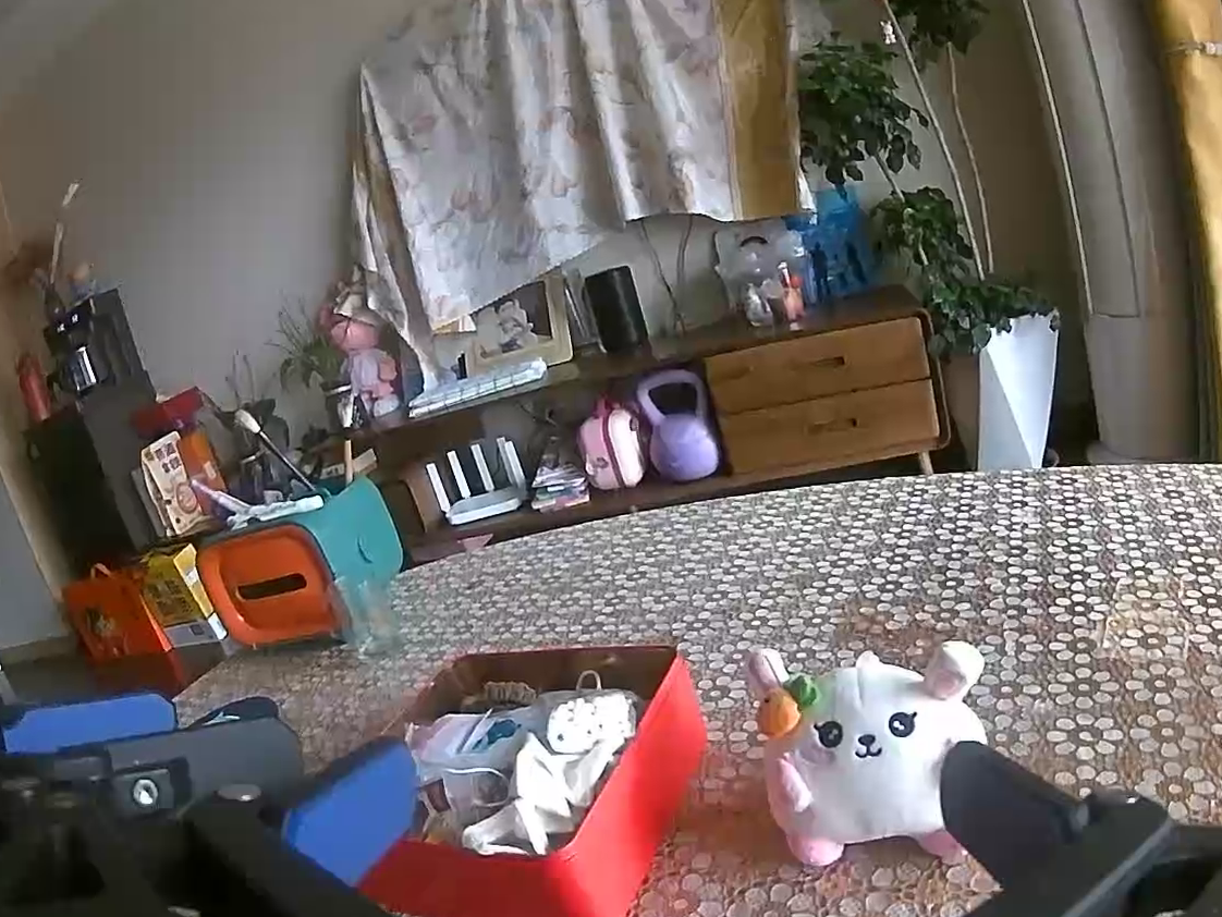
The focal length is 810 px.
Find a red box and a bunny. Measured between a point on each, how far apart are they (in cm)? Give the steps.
Red box: at (581, 878), depth ≈ 34.9 cm
Bunny: at (875, 758), depth ≈ 33.8 cm
Gap in the image plane ≈ 14.3 cm
Depth gap = 34.9 - 33.8 = 1.1 cm
Straight-line distance = sqrt(gap in the image plane^2 + depth gap^2) = sqrt(14.3^2 + 1.1^2) = 14.3 cm
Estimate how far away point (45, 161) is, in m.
2.047
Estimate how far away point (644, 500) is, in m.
1.939
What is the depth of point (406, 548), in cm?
213.0
